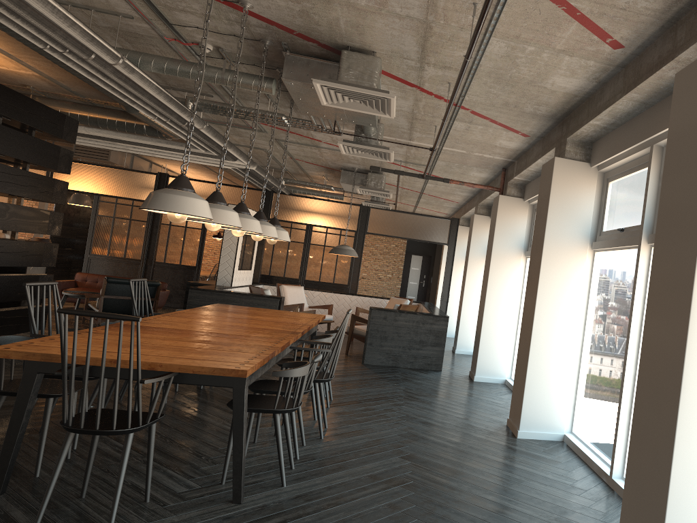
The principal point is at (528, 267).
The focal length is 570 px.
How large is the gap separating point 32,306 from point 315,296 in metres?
7.75

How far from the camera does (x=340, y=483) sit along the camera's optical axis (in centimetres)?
365

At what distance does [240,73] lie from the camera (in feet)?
16.4

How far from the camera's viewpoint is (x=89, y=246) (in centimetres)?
1193

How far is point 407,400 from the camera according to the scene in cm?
624

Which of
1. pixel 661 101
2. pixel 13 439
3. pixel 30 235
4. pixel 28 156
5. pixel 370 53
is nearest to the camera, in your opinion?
pixel 13 439

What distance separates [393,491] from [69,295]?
28.2ft

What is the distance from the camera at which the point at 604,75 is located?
436cm

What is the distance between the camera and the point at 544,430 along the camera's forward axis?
17.5 feet

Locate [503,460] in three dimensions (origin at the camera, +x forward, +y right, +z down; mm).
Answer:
(4550, -194, 1554)

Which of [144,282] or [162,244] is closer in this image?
[144,282]

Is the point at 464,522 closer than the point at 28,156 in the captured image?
Yes

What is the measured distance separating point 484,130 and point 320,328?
6740 millimetres

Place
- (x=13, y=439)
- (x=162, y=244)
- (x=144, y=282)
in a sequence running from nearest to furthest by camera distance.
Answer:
(x=13, y=439) → (x=144, y=282) → (x=162, y=244)

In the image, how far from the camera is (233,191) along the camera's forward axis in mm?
11665

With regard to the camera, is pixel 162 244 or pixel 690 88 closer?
pixel 690 88

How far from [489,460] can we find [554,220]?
2.24 metres

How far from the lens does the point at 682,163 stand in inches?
114

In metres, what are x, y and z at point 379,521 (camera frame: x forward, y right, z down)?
(3.17, -0.83, 1.42)

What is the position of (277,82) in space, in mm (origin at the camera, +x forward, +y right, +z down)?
(5619, -2494, -1830)

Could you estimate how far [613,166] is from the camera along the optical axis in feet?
17.1

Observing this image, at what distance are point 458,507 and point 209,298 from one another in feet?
19.3

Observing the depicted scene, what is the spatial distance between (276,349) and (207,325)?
3.53 feet
